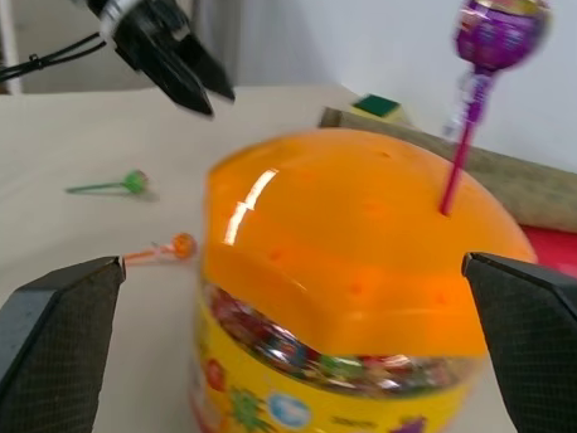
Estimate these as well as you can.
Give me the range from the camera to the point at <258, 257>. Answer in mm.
Roughly 174 mm from the viewpoint.
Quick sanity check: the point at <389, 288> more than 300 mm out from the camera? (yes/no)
No
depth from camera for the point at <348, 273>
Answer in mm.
I'd say 163 mm.
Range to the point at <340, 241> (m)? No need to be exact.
Its depth is about 0.17 m.
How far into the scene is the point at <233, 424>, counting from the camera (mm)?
Roughly 213 mm.
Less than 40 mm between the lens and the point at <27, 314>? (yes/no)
No
